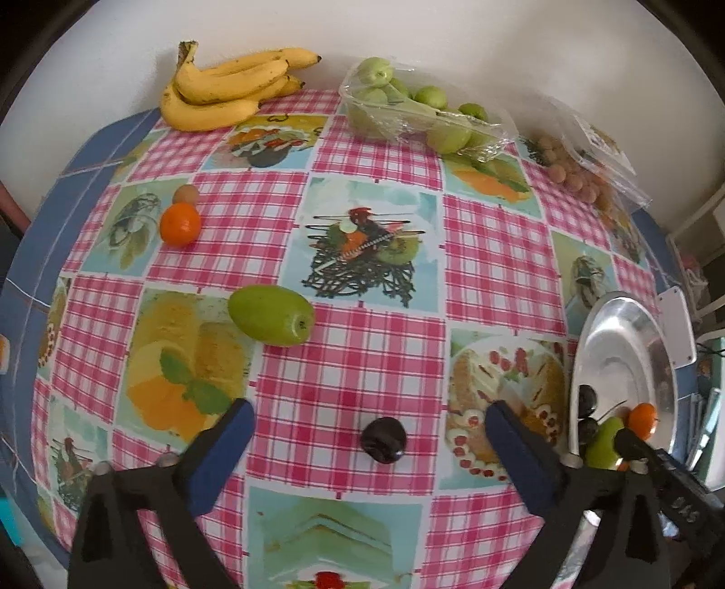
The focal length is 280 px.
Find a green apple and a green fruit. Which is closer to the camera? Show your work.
Green apple: at (429, 94), depth ≈ 24.5 cm
Green fruit: at (275, 316), depth ≈ 15.1 cm
Depths: 15.1 < 24.5
Closer to the camera: green fruit
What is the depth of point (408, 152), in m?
0.248
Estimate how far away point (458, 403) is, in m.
0.175
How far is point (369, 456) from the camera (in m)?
0.159
